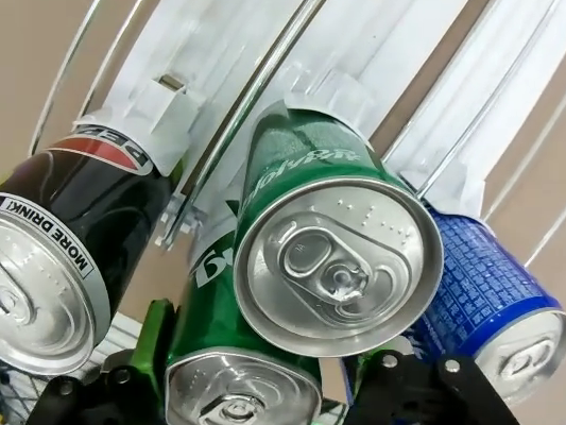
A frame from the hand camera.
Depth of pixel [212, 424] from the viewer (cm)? 10.5 centimeters
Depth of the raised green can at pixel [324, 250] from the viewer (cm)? 8.7 centimeters
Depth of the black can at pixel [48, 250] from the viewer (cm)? 7.8 centimeters
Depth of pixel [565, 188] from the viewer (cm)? 24.2 centimeters
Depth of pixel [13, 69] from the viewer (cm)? 18.9 centimeters
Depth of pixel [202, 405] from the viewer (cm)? 10.2 centimeters
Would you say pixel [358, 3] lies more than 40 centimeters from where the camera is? Nope
